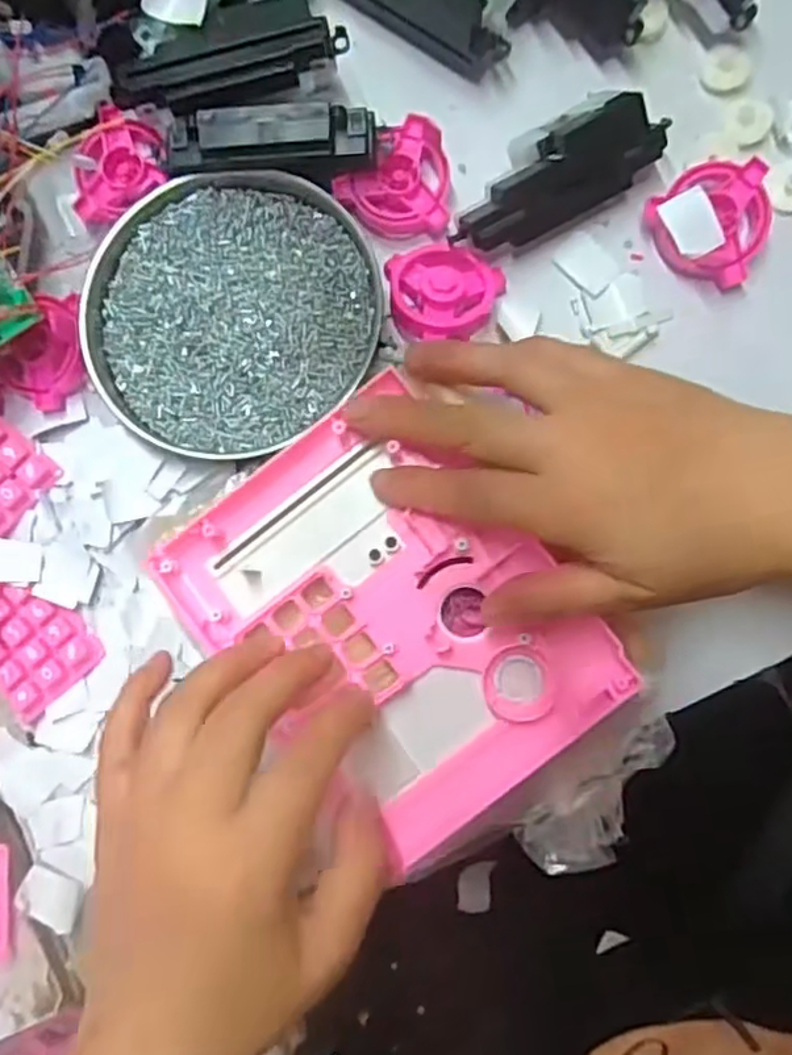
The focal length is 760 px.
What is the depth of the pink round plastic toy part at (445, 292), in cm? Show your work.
Edges: (388, 289), (506, 289)
Physical span ≈ 5.4 cm
Apparent span = 506 - 388 = 118 px
Distance = focal length * physical span / apparent span = 760 * 5.4 / 118 = 34.8 cm
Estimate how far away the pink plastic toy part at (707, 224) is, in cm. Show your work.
Edges: (719, 159), (719, 291)
Physical span ≈ 6.1 cm
Apparent span = 291 - 159 = 132 px
Distance = focal length * physical span / apparent span = 760 * 6.1 / 132 = 35.1 cm
